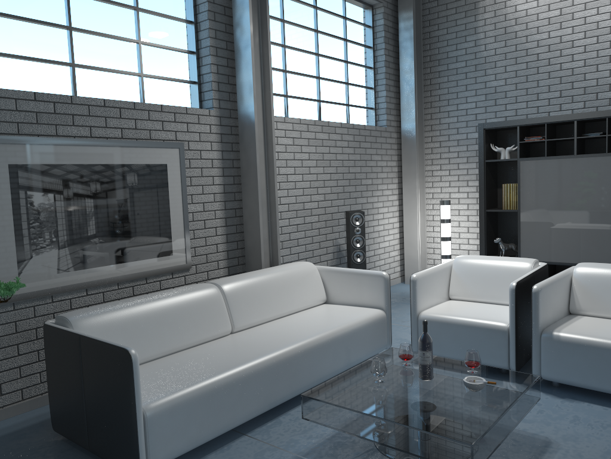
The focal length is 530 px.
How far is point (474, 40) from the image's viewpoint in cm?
629

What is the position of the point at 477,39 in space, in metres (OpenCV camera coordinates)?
(2.03, -2.25, 6.27)

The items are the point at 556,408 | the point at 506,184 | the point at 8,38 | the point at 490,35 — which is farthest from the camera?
the point at 490,35

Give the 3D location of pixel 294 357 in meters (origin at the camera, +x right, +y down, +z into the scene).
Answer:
(-0.07, 0.77, 3.20)

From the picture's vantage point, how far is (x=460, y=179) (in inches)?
258

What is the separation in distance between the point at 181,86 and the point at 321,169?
1.78 meters

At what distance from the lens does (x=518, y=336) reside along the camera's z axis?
3497 millimetres

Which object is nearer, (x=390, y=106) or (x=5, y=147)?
(x=5, y=147)

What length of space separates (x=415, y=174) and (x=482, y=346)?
3347 millimetres

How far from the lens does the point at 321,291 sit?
4.33m

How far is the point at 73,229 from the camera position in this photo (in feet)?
11.6

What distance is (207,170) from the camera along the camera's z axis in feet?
14.5

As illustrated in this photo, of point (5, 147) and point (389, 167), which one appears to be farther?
point (389, 167)

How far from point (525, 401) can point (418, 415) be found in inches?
24.1

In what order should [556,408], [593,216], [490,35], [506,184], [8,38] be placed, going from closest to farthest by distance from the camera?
[556,408], [8,38], [593,216], [506,184], [490,35]

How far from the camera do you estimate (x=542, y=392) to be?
331cm

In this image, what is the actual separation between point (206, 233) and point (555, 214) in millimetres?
3490

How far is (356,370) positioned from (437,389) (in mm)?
491

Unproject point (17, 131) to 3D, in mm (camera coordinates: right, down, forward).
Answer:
(-1776, -604, 3257)

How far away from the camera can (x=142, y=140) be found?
394 centimetres

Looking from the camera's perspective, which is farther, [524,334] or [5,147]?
[524,334]

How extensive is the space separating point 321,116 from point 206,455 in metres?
4.03

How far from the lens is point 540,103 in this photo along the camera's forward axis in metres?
5.89
